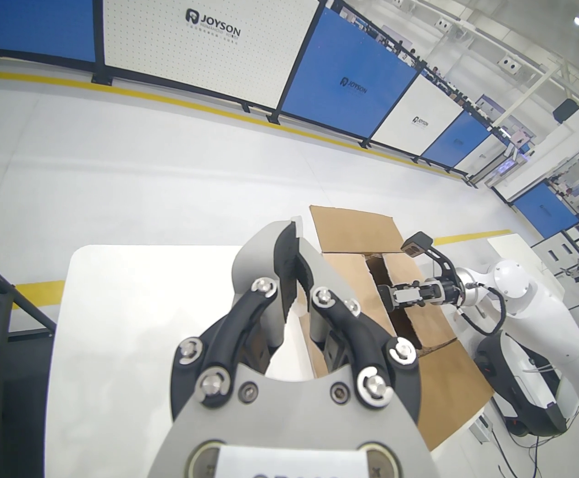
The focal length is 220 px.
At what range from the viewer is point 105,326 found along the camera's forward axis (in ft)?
1.187

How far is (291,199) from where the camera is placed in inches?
67.61

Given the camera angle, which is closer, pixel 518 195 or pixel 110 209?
pixel 110 209

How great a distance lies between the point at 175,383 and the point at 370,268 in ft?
1.747

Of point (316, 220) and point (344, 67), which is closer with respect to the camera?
point (316, 220)

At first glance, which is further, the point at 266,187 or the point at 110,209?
the point at 266,187

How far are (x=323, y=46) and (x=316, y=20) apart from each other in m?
0.217

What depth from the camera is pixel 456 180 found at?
3915 millimetres

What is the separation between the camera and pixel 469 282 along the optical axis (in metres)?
0.400

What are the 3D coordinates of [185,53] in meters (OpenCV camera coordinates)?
(-0.817, -1.447, 1.629)

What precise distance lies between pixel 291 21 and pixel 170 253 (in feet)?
6.974

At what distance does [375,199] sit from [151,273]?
2217mm

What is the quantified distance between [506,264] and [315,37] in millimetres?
2271

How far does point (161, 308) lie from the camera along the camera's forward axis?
41.4 cm

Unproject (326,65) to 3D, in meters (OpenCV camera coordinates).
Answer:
(0.344, -1.645, 2.011)

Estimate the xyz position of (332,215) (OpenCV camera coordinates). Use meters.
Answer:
(0.103, -0.055, 0.521)

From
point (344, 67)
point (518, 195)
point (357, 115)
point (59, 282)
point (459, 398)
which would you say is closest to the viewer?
point (459, 398)

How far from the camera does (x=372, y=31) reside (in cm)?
185.0

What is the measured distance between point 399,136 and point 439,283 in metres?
3.222

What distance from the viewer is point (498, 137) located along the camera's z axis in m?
3.344

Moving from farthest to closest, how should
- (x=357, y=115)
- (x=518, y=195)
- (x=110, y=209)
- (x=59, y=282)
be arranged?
(x=518, y=195)
(x=357, y=115)
(x=110, y=209)
(x=59, y=282)

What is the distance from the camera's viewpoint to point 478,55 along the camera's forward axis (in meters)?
3.840

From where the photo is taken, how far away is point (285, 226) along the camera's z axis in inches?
4.64
